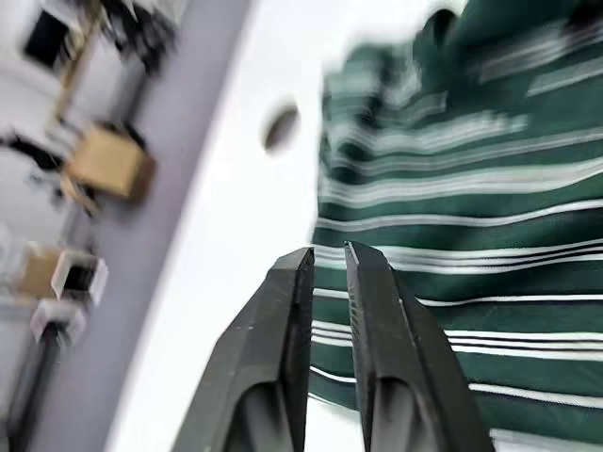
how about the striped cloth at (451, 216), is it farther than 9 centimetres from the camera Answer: yes
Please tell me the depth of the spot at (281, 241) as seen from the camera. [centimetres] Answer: 25.5 centimetres
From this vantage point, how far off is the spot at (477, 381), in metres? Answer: 0.136 metres
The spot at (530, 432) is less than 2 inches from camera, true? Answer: no
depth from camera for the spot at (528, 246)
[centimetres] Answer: 13.4 centimetres
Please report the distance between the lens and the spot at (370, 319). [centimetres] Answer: 6.2 centimetres
